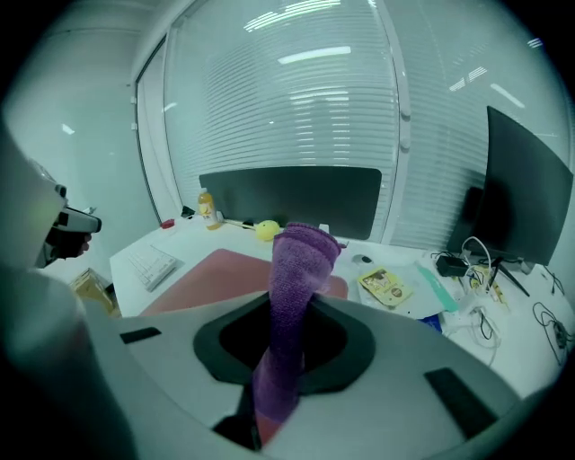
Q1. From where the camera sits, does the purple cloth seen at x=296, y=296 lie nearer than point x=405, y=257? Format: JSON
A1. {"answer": true}

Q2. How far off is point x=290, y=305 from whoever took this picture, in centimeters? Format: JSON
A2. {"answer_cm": 8.3}

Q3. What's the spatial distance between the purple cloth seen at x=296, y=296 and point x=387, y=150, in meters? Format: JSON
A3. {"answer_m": 0.452}

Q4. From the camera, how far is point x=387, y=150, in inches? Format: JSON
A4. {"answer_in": 12.3}

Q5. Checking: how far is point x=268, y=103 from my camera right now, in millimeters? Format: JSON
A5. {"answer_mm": 374}

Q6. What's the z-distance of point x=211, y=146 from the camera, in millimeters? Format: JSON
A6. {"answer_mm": 537}

